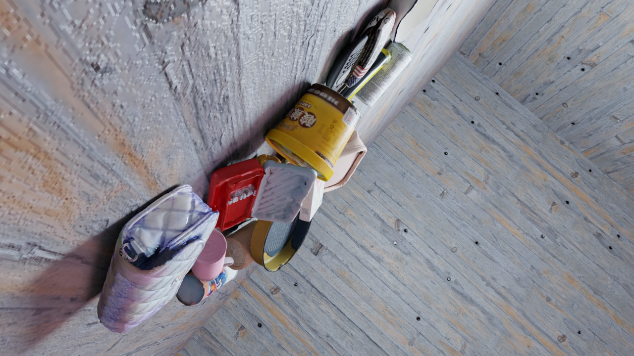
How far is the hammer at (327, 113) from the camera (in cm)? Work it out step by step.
Opposite edges: (385, 49), (319, 176)
True size parallel to the image plane ≈ 28.6 cm
Apparent size = √((385 − 319)² + (176 − 49)²) = 143 px
Focal length ≈ 450 px
Distance from the camera = focal length × true size / apparent size = 450 × 28.6 / 143 = 90.0 cm
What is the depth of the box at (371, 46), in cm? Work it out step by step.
Opposite edges: (392, 10), (344, 84)
True size parallel to the image plane ≈ 14.6 cm
Apparent size = √((392 − 344)² + (84 − 10)²) = 88 px
Distance from the camera = focal length × true size / apparent size = 450 × 14.6 / 88 = 74.7 cm
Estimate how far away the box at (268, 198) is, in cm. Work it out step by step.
Opposite edges: (207, 197), (313, 184)
True size parallel to the image plane ≈ 16.8 cm
Apparent size = √((313 − 207)² + (197 − 184)²) = 107 px
Distance from the camera = focal length × true size / apparent size = 450 × 16.8 / 107 = 70.7 cm
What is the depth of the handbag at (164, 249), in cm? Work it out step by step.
Opposite edges: (192, 187), (108, 329)
True size parallel to the image plane ≈ 20.4 cm
Apparent size = √((192 − 108)² + (329 − 187)²) = 165 px
Distance from the camera = focal length × true size / apparent size = 450 × 20.4 / 165 = 55.6 cm
